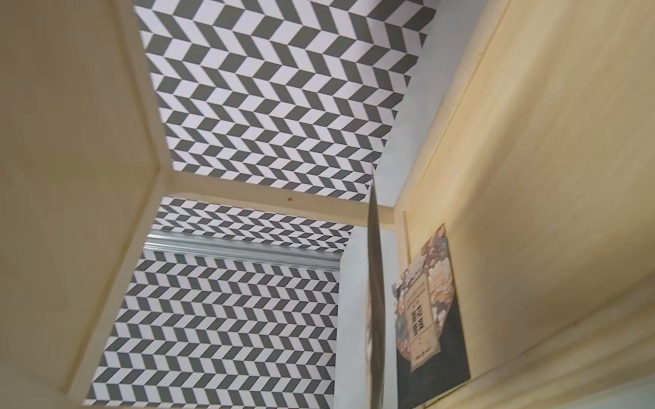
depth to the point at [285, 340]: 68.9 centimeters
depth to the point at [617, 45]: 10.3 centimeters
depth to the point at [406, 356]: 21.7 centimeters
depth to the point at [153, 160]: 24.4 centimeters
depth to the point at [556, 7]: 13.6 centimeters
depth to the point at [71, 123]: 16.5 centimeters
